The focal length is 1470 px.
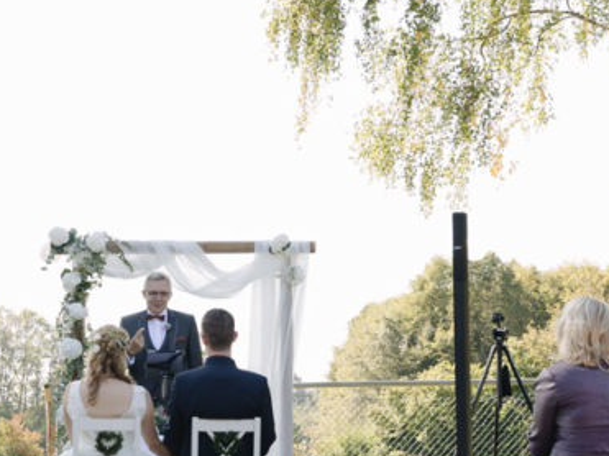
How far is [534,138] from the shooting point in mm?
13750

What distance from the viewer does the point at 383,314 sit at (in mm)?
33440

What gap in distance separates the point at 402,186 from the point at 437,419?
17.1 ft

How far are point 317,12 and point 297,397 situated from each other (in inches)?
211

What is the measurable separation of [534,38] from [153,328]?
484 centimetres

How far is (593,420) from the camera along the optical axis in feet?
22.7

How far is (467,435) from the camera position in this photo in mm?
9870

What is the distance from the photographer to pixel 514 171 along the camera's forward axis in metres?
13.7

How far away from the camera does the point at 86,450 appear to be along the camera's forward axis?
29.9 feet

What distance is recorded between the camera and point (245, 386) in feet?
30.0

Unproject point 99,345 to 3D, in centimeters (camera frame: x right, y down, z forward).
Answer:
(-126, 72, 903)

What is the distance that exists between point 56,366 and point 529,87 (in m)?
4.98

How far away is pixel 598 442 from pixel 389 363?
25957 mm

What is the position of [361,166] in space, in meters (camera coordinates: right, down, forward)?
(0.52, -0.56, 13.95)

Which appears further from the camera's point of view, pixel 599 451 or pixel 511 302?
pixel 511 302

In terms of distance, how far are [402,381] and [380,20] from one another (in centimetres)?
485

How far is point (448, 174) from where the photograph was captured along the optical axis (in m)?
13.7

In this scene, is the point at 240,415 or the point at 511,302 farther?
the point at 511,302

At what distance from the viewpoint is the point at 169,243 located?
1275 cm

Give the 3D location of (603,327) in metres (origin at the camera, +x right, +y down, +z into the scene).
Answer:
(1.41, 0.48, 7.25)

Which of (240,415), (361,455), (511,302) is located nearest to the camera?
(240,415)

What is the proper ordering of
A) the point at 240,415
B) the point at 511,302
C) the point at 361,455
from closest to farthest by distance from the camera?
the point at 240,415 < the point at 361,455 < the point at 511,302

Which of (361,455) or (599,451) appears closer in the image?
(599,451)
